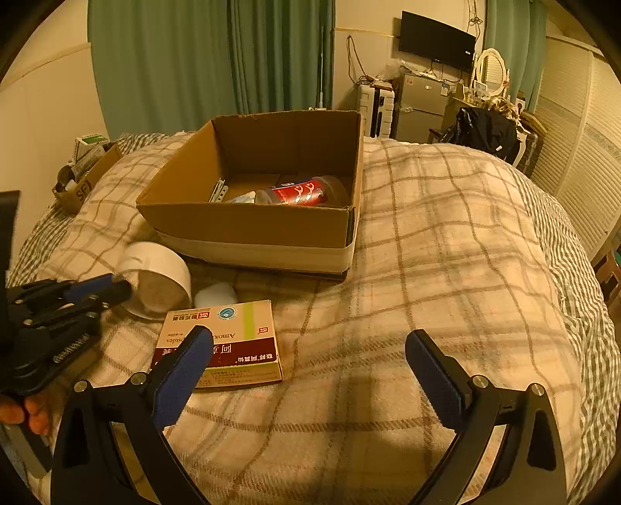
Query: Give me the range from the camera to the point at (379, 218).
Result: roughly 0.29 m
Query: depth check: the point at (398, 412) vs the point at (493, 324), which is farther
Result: the point at (493, 324)
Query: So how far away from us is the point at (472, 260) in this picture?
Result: roughly 0.19 m
